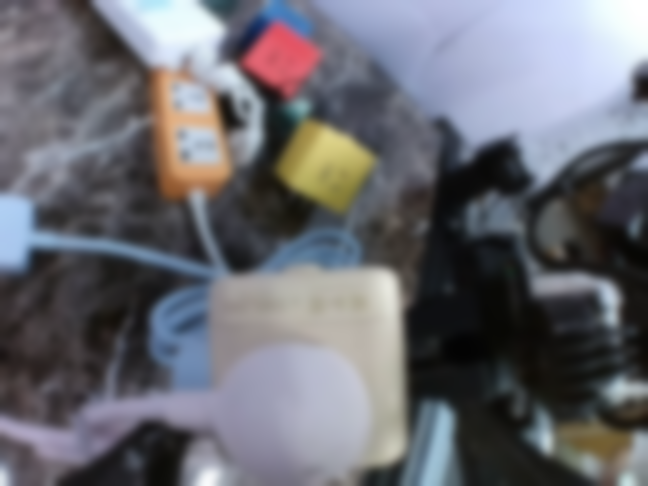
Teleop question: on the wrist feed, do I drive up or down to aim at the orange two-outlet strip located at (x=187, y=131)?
Up.
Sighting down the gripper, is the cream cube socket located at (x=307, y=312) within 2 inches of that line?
Yep.
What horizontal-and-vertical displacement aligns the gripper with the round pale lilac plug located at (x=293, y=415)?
Left: 0.3 inches, up: 1.0 inches.
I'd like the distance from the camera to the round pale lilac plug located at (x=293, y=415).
2.7 inches.
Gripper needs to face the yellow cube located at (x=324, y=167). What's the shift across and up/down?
Right: 0.1 inches, up: 1.2 inches.
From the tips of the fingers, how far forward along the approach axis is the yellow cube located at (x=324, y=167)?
8.6 inches.
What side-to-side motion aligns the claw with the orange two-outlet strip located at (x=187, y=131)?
Left: 4.0 inches.
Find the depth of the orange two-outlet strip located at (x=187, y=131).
9.6 inches.
